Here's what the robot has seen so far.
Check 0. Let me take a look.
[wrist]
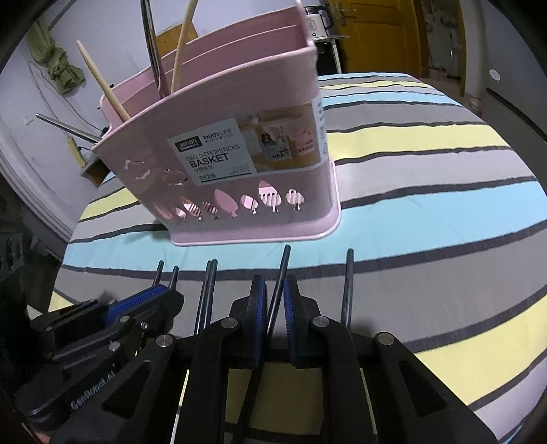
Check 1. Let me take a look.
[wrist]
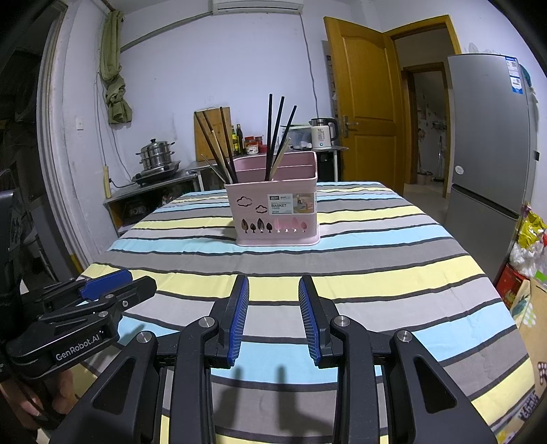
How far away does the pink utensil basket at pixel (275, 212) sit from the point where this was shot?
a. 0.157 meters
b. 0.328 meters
b
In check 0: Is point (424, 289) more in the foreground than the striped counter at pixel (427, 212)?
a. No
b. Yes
b
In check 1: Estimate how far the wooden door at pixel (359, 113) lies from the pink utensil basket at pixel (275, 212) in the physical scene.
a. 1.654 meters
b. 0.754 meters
a
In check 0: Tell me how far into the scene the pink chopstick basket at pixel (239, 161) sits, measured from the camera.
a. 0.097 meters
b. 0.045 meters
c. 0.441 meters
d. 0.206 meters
a
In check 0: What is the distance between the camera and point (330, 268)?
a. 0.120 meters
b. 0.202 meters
a
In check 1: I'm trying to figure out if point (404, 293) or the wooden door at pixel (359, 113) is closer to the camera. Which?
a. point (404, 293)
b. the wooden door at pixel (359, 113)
a
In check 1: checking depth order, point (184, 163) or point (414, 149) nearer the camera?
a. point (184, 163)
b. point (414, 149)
a
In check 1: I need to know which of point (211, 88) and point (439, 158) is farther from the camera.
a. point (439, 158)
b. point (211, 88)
a
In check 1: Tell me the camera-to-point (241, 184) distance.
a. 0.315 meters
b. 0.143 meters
a
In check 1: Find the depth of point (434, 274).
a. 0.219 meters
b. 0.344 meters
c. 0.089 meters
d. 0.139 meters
a
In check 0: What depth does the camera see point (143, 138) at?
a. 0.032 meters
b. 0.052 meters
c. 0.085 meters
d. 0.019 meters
c
